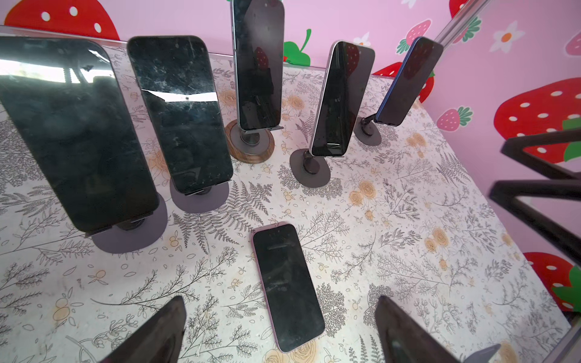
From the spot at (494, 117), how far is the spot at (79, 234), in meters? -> about 0.903 m
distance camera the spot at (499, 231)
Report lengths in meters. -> about 0.498 m
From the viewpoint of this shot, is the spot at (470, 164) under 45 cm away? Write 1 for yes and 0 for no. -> 0
